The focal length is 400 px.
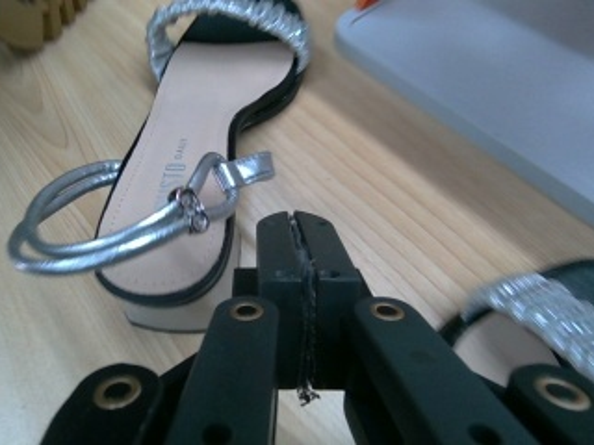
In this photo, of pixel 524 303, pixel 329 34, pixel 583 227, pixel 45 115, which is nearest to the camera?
pixel 524 303

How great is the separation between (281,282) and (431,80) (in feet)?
0.720

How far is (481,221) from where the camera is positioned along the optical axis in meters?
0.218

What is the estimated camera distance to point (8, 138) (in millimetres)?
230

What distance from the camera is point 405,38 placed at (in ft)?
0.902

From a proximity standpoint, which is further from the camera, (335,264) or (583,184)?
(583,184)

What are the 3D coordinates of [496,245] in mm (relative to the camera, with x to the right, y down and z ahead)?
(99, 12, 212)

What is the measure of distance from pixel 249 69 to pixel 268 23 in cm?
2.8

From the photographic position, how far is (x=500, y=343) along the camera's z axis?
0.172 metres

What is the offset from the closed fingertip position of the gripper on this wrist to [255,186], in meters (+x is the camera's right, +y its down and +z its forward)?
(-0.021, -0.026, 0.109)

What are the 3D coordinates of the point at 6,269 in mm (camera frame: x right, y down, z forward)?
(-147, 24, 189)

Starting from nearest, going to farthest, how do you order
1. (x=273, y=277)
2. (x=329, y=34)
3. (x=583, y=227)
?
1. (x=273, y=277)
2. (x=583, y=227)
3. (x=329, y=34)

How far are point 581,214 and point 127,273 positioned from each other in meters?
0.221

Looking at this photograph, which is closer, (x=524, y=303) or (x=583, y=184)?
(x=524, y=303)

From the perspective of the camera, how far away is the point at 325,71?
26.9 cm

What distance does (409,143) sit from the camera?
9.50 inches

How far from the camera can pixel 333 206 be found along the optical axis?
0.714ft

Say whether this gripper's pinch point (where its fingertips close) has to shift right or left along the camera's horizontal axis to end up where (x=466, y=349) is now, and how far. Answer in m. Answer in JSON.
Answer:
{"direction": "right", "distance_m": 0.071}

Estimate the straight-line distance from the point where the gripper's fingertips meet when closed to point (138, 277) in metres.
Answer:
0.061

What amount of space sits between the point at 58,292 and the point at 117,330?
0.038 m

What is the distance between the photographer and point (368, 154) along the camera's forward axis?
0.774ft

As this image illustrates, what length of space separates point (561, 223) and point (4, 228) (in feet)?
0.955

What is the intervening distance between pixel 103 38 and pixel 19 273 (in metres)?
0.183

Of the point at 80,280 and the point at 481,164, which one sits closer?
the point at 80,280

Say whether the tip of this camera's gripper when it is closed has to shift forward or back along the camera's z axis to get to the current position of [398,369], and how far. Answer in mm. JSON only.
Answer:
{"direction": "back", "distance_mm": 54}

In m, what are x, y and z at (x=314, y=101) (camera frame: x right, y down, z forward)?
(0.010, -0.076, 0.255)

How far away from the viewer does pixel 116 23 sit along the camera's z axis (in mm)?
287
